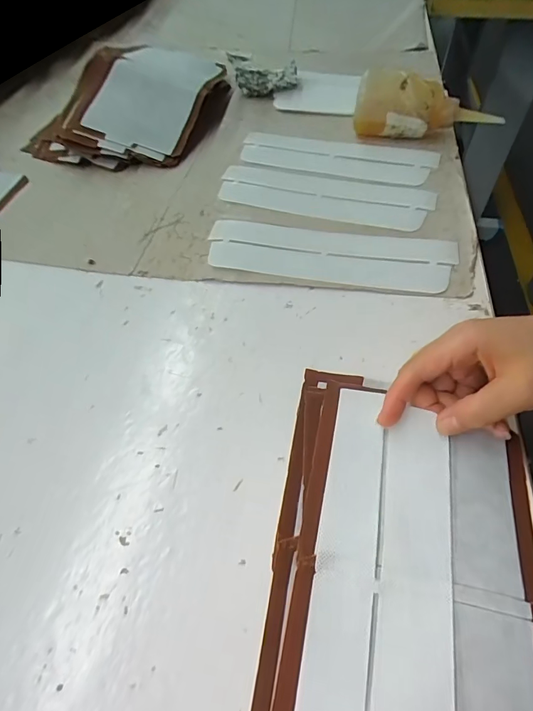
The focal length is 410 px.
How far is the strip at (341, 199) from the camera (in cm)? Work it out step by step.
Edges: (222, 181), (432, 210)
Actual size ≈ 22.1 cm
Size in pixels = √((432 - 222)² + (210 - 181)²) = 212 px
Depth = focal length × actual size / size in pixels = 410 × 22.1 / 212 = 42.7 cm
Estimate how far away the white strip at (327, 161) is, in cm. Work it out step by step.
Edges: (243, 147), (436, 168)
Actual size ≈ 22.3 cm
Size in pixels = √((436 - 243)² + (168 - 147)²) = 194 px
Depth = focal length × actual size / size in pixels = 410 × 22.3 / 194 = 47.1 cm
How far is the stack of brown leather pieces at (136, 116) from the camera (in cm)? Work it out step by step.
Edges: (22, 151), (225, 69)
Actual size ≈ 27.8 cm
Size in pixels = √((225 - 22)² + (151 - 69)²) = 219 px
Depth = focal length × actual size / size in pixels = 410 × 27.8 / 219 = 52.0 cm
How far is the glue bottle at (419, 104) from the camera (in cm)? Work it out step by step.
Edges: (353, 114), (505, 120)
Actual size ≈ 17.5 cm
Size in pixels = √((505 - 353)² + (120 - 114)²) = 152 px
Depth = focal length × actual size / size in pixels = 410 × 17.5 / 152 = 47.2 cm
